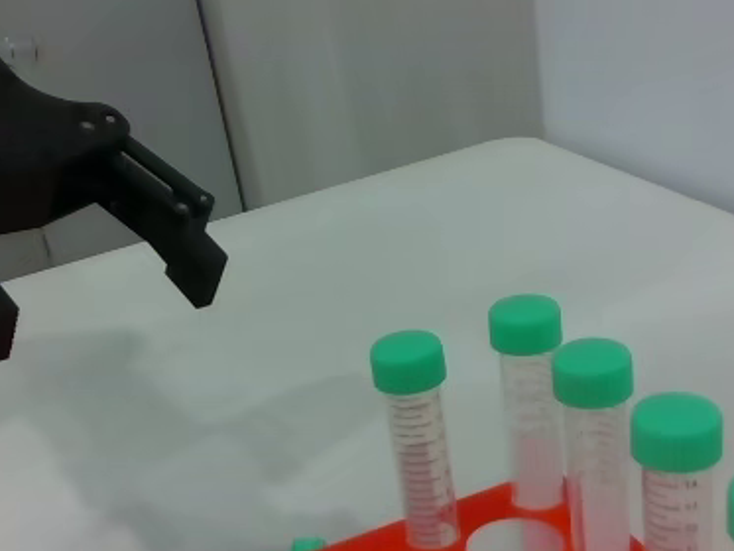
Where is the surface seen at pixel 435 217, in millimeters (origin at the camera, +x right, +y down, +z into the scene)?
(44, -37, 774)

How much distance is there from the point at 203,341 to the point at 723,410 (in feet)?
0.911

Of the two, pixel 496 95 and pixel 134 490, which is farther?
pixel 496 95

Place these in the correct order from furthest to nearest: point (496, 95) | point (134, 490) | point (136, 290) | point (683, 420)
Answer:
point (496, 95) → point (136, 290) → point (134, 490) → point (683, 420)

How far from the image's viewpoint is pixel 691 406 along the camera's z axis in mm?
290

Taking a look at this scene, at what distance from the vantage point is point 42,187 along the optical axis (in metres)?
0.376

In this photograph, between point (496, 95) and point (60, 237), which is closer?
point (496, 95)

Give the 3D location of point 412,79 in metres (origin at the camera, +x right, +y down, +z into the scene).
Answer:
(0.055, -0.241, 1.491)

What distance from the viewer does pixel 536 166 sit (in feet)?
2.754

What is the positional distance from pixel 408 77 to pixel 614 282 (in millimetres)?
883

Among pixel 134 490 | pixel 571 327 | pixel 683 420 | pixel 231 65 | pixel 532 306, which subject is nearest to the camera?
pixel 683 420

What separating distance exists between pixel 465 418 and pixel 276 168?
1.534 m

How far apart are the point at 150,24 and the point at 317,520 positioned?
5.663ft

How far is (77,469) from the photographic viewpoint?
54.1 cm

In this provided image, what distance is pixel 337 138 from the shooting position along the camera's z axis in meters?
1.759

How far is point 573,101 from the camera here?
33.17 inches

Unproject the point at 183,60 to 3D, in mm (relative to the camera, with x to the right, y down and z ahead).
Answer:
(-323, -379, 2124)

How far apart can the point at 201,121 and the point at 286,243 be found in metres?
1.451

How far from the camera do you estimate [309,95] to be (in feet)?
5.928

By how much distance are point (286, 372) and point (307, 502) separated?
0.398ft

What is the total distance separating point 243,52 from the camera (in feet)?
6.565

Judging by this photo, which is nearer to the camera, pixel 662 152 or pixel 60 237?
pixel 662 152

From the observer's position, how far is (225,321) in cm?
66.9
